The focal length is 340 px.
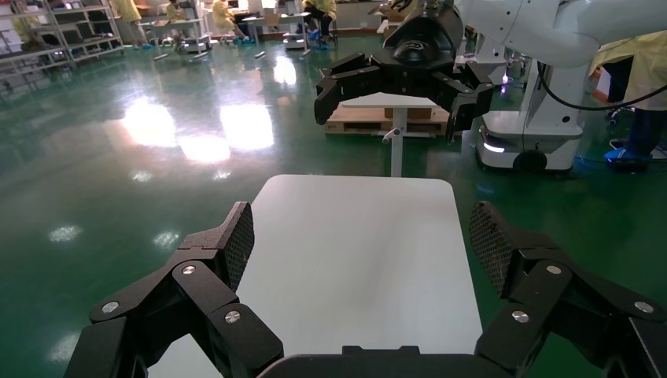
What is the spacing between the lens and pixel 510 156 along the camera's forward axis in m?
1.954

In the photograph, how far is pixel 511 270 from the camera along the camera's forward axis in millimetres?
121
